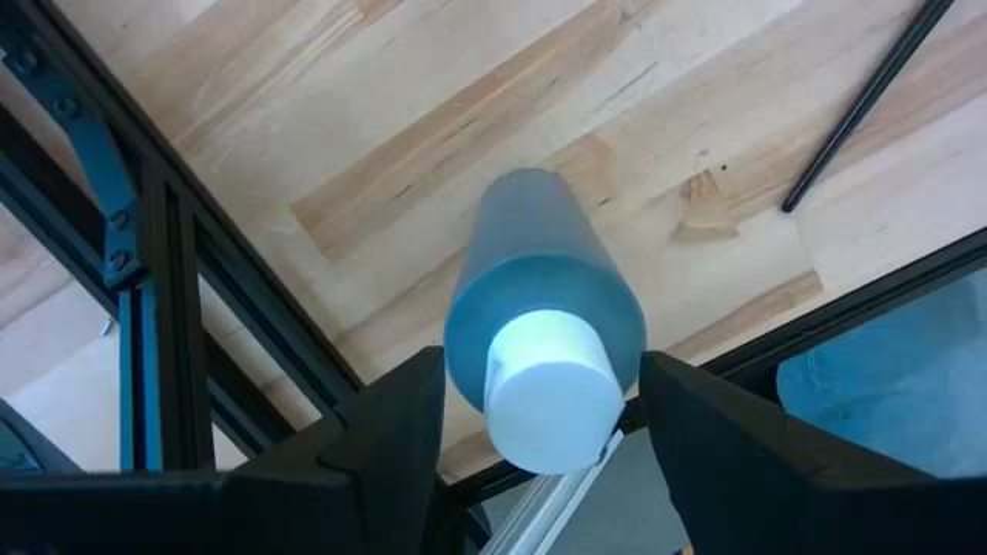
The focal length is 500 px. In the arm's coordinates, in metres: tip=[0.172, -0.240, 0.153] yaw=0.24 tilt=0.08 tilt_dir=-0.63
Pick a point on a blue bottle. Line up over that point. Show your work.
Blue bottle: at (538, 333)
Going straight down, the gripper lands at: (543, 369)
Offset right in the picture: about -0.002 m
Offset up in the picture: about 0.012 m
Picture right, in the arm's axes = (cos(yaw), sin(yaw)) = (cos(0.24), sin(0.24)) = (0.971, 0.238)
Picture up, in the arm's axes = (-sin(yaw), cos(yaw)) = (-0.238, 0.971)
Move = offset right * picture right + offset up * picture up = -0.002 * (0.971, 0.238) + 0.012 * (-0.238, 0.971) = (-0.005, 0.011) m
Target = tip + move = (0.172, -0.240) + (-0.005, 0.011) = (0.167, -0.229) m
Distance to move = sqrt((-0.005)^2 + 0.011^2) = 0.012 m
Lined up already (within 0.02 m)? 0.012 < 0.02, so yes
